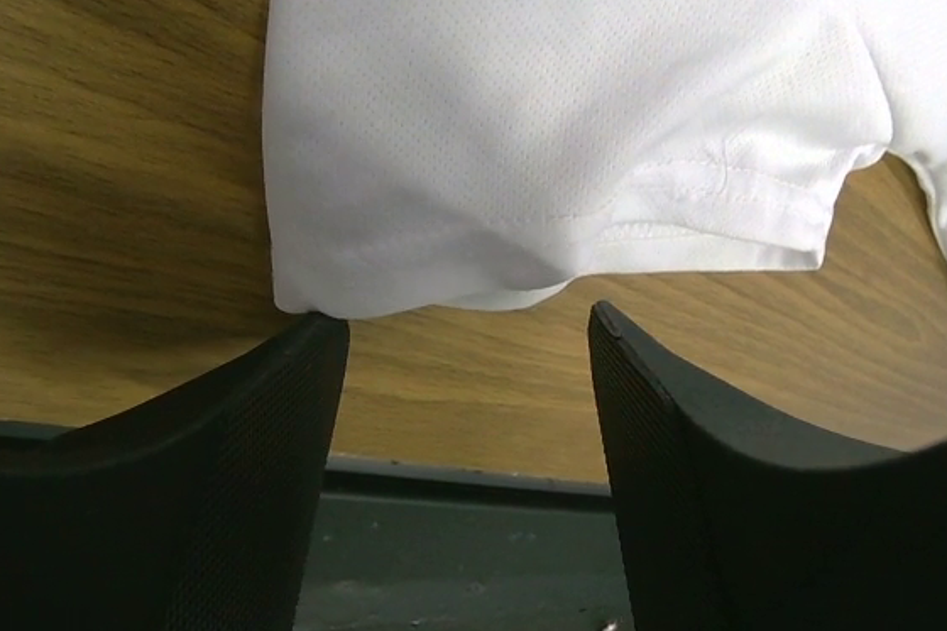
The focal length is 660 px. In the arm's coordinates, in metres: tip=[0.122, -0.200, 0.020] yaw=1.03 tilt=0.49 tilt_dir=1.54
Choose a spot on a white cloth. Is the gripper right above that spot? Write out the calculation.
White cloth: at (574, 49)
Where the gripper would land: (448, 298)
Offset right in the picture ≈ 0.031 m
Offset up in the picture ≈ 0.054 m
Picture right, in the arm's axes = (cos(yaw), sin(yaw)) = (cos(1.03), sin(1.03)) = (0.515, 0.857)
Picture up, in the arm's axes = (-sin(yaw), cos(yaw)) = (-0.857, 0.515)
Move = offset right × picture right + offset up × picture up = 0.031 × (0.515, 0.857) + 0.054 × (-0.857, 0.515) = (-0.030, 0.054) m
Target = tip + move = (0.122, -0.200) + (-0.030, 0.054) = (0.092, -0.146) m
Length of the move = √((-0.030)² + 0.054²) = 0.062 m
Lined up (within 0.02 m)? 0.062 ≥ 0.02, so no
